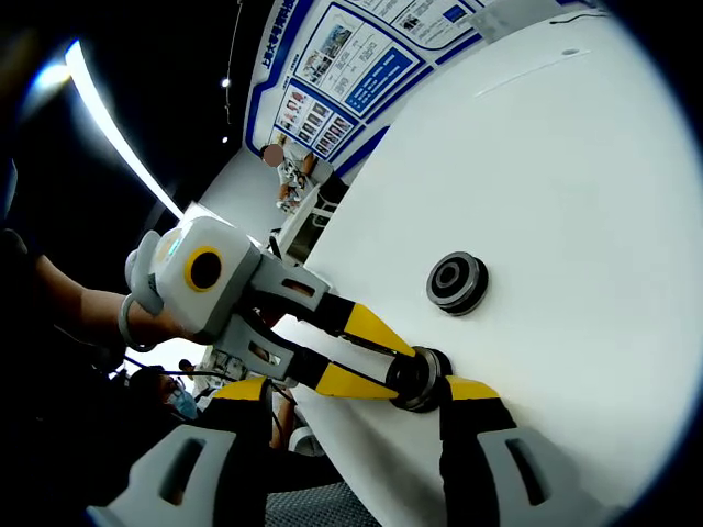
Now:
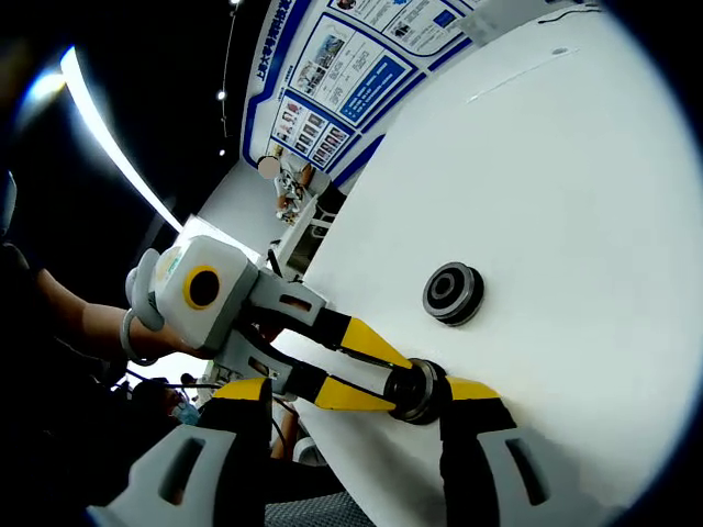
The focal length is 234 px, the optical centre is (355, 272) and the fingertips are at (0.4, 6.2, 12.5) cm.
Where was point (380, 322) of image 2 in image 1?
[383, 309]
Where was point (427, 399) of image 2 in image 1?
[429, 389]
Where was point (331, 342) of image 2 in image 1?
[333, 327]
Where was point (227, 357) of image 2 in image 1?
[227, 342]
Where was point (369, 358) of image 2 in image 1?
[372, 345]
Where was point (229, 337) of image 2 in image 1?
[229, 322]
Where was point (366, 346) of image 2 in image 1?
[369, 332]
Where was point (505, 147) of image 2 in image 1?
[511, 143]
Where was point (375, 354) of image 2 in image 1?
[378, 340]
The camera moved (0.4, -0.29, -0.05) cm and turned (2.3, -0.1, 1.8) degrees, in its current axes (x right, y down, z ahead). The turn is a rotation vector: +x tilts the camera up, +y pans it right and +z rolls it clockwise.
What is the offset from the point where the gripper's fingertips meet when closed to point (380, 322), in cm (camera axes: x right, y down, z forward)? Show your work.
Match in image 1: (383, 309)
Lens distortion: small
Corrected for the turn = (383, 309) rotated by (-2.3, 0.1, -1.8) degrees = (385, 318)
Shift in x = 385 − 380 = 5 px, too small to triangulate
Estimated depth ≈ 22.5 cm
Right of the camera = (x − centre x) × depth / focal length = (380 − 355) × 22.5 / 234 = 2.4 cm
Down from the camera = (y − centre y) × depth / focal length = (322 − 272) × 22.5 / 234 = 4.8 cm
From the fingertips = (right, down, depth) − fingertips = (2.4, 4.8, 22.5) − (0.4, 6.2, 12.5) = (2.0, -1.4, 10.0) cm
Between the fingers? no
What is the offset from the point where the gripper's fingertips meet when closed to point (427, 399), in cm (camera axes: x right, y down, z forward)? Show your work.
Match in image 1: (429, 389)
Lens distortion: too large to triangulate
Estimated depth ≈ 11.3 cm
Right of the camera ≈ 4.0 cm
Down from the camera ≈ 7.2 cm
From the fingertips = (right, down, depth) − fingertips = (4.0, 7.2, 11.3) − (0.4, 6.2, 12.5) = (3.6, 1.0, -1.2) cm
Between the fingers? maybe
